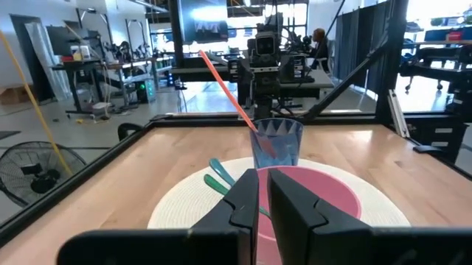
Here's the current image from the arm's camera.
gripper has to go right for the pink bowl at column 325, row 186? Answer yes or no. yes
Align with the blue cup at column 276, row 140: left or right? right
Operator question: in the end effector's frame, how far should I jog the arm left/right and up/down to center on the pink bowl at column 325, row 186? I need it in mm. right: 104 mm, down: 114 mm
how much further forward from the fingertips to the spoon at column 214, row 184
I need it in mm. 145 mm
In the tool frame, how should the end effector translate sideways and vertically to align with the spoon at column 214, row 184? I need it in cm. left: 4 cm, down: 9 cm
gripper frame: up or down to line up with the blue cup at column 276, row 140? down
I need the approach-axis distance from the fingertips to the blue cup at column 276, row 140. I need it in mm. 240 mm
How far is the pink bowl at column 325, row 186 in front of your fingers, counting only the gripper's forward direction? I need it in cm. 17 cm
